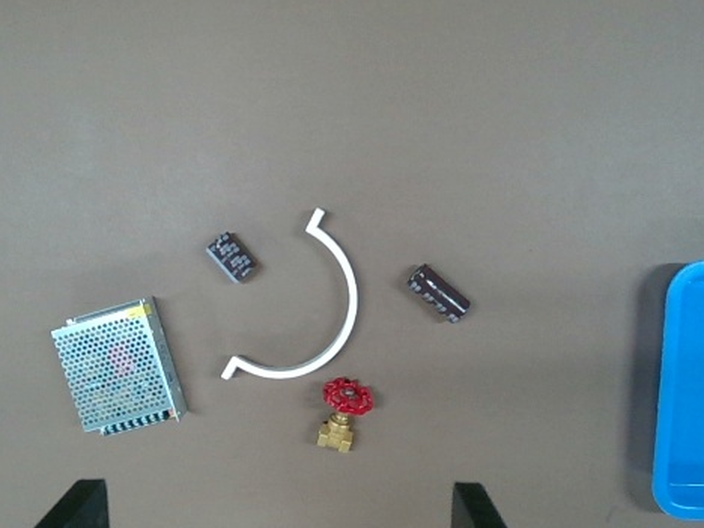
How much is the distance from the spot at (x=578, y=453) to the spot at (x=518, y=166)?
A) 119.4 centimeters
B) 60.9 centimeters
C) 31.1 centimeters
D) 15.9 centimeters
C
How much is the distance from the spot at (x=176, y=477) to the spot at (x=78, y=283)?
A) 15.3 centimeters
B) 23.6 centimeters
B
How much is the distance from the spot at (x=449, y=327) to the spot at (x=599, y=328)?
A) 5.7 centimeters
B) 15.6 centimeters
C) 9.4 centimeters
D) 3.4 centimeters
B
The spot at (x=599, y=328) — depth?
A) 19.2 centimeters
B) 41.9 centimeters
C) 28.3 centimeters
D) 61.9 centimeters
D
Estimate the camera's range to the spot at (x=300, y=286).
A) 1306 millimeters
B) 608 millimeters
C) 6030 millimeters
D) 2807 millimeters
B
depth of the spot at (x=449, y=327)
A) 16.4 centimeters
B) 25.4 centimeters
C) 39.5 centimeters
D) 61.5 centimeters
D
